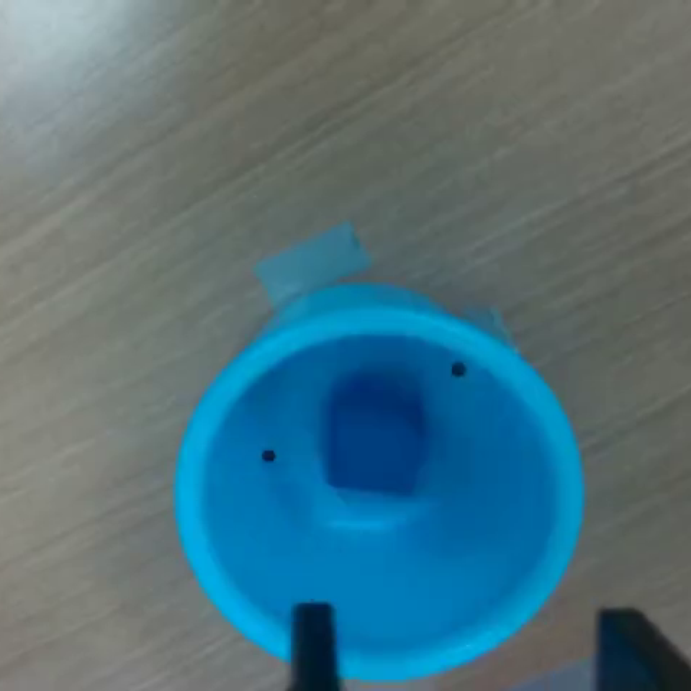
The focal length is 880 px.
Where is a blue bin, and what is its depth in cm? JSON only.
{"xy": [455, 531], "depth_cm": 27.0}
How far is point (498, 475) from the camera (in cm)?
25.9
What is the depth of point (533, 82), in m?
0.259
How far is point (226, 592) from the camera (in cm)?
22.7
